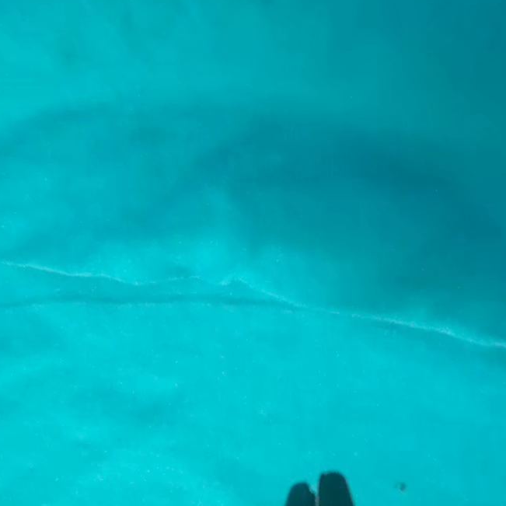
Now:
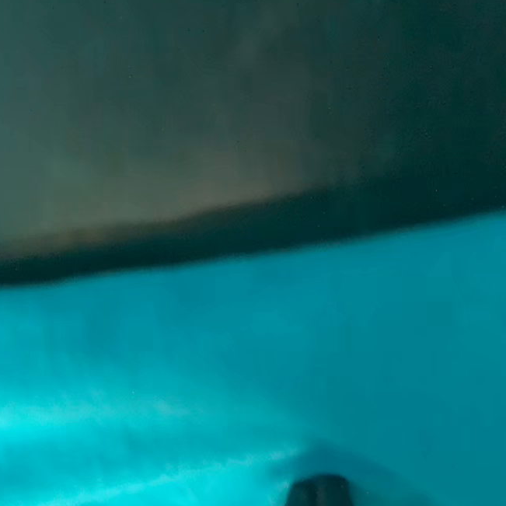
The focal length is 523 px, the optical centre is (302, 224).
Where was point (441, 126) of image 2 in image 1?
out of view
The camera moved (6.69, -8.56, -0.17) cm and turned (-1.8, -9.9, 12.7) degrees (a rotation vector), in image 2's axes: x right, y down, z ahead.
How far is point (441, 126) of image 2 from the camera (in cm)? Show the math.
Match in image 1: out of view, so can't triangulate
Depth by eye ≈ 6.5 cm
